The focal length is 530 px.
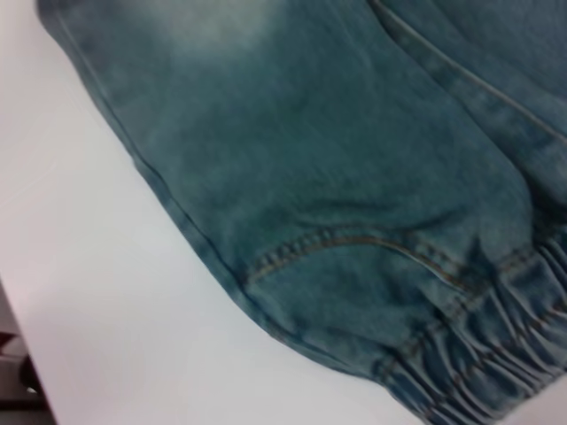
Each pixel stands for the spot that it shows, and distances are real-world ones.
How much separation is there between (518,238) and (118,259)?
0.728ft

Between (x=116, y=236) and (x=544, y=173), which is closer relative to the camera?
(x=544, y=173)

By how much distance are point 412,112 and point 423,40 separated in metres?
0.043

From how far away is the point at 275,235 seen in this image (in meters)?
0.289

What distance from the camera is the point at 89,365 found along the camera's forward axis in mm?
309

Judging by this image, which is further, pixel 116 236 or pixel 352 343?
pixel 116 236

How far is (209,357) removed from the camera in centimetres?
28.5

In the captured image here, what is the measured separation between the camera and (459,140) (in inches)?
10.56

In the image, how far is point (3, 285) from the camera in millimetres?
348

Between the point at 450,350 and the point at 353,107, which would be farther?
the point at 353,107

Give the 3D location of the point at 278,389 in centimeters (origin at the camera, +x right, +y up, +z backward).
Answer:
(-0.5, -8.7, -26.8)

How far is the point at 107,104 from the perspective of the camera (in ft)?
1.199

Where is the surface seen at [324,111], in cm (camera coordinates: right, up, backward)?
(2.0, 5.8, -30.3)

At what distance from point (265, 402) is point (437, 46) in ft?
0.674

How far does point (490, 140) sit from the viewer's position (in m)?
0.262

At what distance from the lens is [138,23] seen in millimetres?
380

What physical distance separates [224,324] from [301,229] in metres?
0.066

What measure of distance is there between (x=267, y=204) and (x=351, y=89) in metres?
0.080

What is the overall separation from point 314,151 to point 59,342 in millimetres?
188

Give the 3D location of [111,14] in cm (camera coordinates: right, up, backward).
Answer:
(-12.9, 14.5, -39.3)

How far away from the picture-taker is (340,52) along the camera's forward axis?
31.1 centimetres
